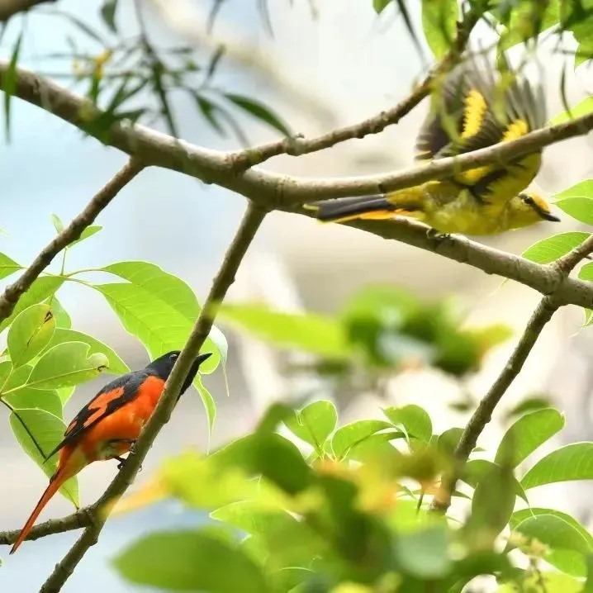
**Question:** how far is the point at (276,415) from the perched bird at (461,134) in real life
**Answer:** 48.4cm

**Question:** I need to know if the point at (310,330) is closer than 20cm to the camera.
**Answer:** no

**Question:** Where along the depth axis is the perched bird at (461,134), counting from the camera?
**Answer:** 87.7cm

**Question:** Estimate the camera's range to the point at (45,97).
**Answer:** 60.4cm

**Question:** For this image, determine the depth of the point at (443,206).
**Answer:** 88.3cm

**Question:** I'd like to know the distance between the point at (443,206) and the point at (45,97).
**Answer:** 35.0cm

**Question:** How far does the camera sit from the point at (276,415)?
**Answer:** 42.9cm

